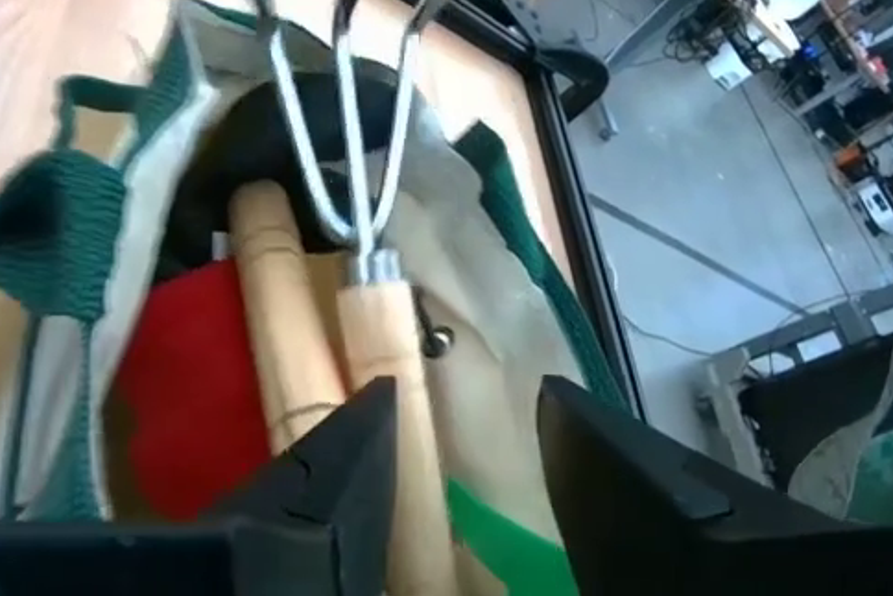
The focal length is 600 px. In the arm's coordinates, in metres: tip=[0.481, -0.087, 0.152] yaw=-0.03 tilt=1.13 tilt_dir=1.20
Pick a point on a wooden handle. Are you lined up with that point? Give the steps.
Wooden handle: pixel (299, 377)
Going straight down, the gripper lands at: (414, 431)
Gap right in the image: about -0.021 m
Gap up in the image: about 0.010 m
Image right, in the arm's axes = (cos(yaw), sin(yaw)) = (cos(-0.03), sin(-0.03)) = (1.000, -0.030)
Image up, in the arm's axes = (-sin(yaw), cos(yaw)) = (0.030, 1.000)
Move = gap right * image right + gap up * image up = -0.021 * (1.000, -0.030) + 0.010 * (0.030, 1.000) = (-0.021, 0.011) m
New position = tip + move = (0.481, -0.087) + (-0.021, 0.011) = (0.460, -0.076) m
Length of the move = sqrt((-0.021)^2 + 0.011^2) = 0.024 m
Lined up (within 0.02 m)? 0.024 >= 0.02, so no
